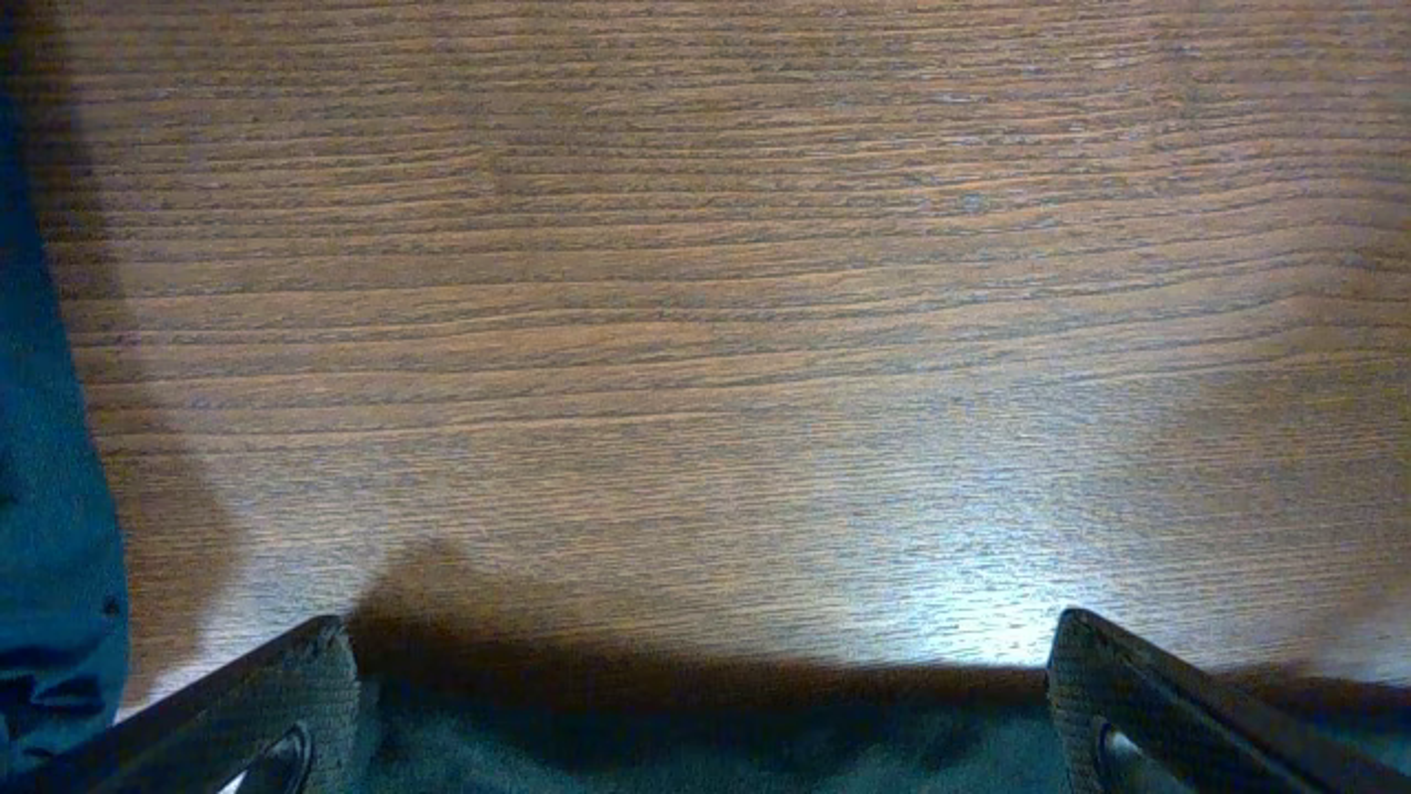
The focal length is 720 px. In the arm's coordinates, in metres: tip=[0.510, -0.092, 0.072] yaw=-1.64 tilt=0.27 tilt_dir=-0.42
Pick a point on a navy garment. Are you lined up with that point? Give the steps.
Navy garment: pixel (60, 541)
Spot straight below the gripper: (673, 470)
Error right in the image ≈ -0.127 m
Error up in the image ≈ -0.008 m
Image right, in the arm's axes = (cos(yaw), sin(yaw)) = (cos(-1.64), sin(-1.64)) = (-0.069, -0.998)
Image up, in the arm's axes = (-sin(yaw), cos(yaw)) = (0.998, -0.069)
Move = error right × image right + error up × image up = -0.127 × (-0.069, -0.998) + (-0.008) × (0.998, -0.069) = (0.001, 0.127) m
Goal = tip + move = (0.510, -0.092) + (0.001, 0.127) = (0.511, 0.035) m
Distance to move = √(0.001² + 0.127²) = 0.127 m
Lined up (within 0.02 m)? 0.127 ≥ 0.02, so no
